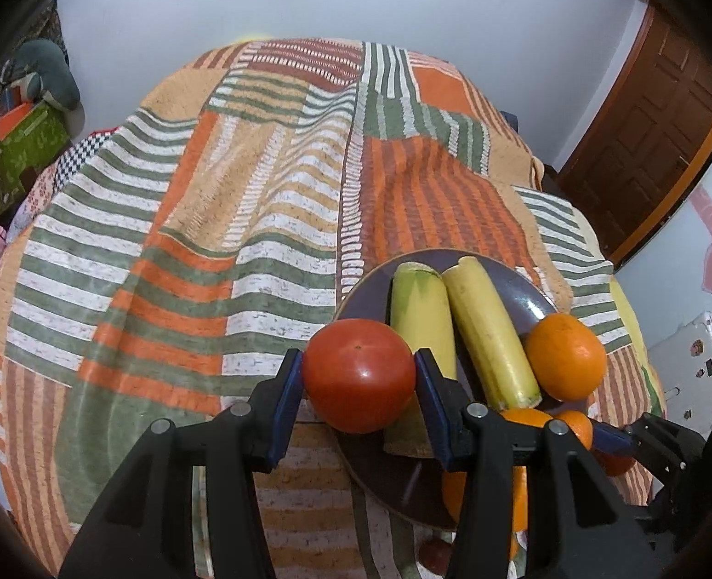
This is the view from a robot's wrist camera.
Seen from the camera, the striped patchwork bedspread @ (199,226) lies at a depth of 18.5 centimeters.
Straight-line distance, the red tomato @ (359,376) to the striped patchwork bedspread @ (199,226): 16.6 centimeters.
The scene depth at the red tomato @ (359,376) is 9.7 centimeters.
The camera is separated from the surface at (551,215) by 28.2 centimeters.
Measured in 3D, the distance from the surface at (225,195) to the dark purple plate @ (528,289) is 25.9 centimeters.
Of the surface at (388,392) and the dark purple plate @ (528,289), the one sitting further away is the dark purple plate @ (528,289).
From the camera, the surface at (371,165) is more distant than the surface at (418,415) by 13.3 centimeters.
Of the surface at (339,103) and the surface at (225,195), the one farther from the camera is the surface at (339,103).
